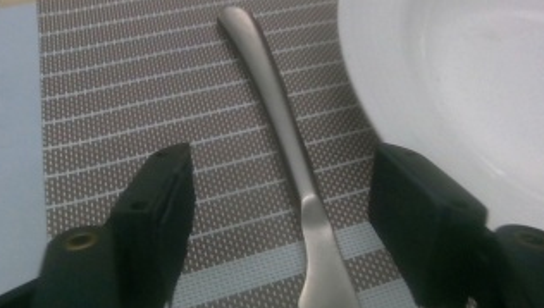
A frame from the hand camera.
**What's the depth of the utensil near 291,155 in this frame in meters?**
0.152 m

**distance from camera to the white plate near 503,71 in meters?**
0.178 m

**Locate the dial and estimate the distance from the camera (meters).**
no dial in view

**Locate the striped placemat and estimate the distance from the camera (meters).**
142,71, 0.167 m

**How far into the scene is the surface at 150,9, counting from the camera in meters?**
0.182 m

